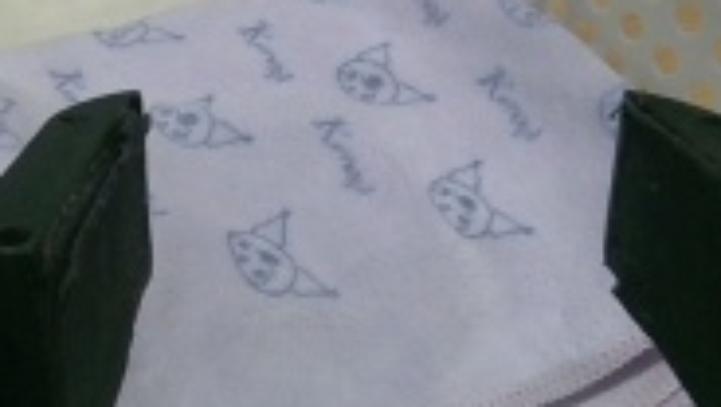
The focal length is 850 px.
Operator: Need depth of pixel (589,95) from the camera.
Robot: 24.6 centimetres
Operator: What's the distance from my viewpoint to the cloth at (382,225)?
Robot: 22.1 centimetres
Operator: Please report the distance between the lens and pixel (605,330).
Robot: 21.3 centimetres
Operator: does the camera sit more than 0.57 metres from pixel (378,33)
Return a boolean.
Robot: false
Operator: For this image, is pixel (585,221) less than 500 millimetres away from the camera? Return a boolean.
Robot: true
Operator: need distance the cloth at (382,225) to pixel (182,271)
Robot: 5.5 centimetres
